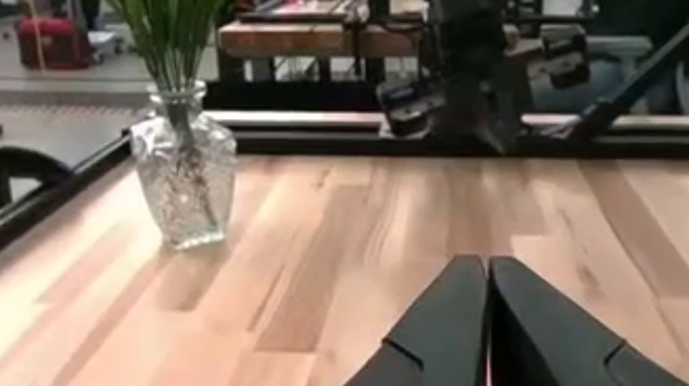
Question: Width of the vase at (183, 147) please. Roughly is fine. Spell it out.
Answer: Three inches.

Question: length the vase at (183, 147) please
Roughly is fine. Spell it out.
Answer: Five inches.

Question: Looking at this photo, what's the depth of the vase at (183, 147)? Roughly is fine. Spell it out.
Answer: Twenty inches.

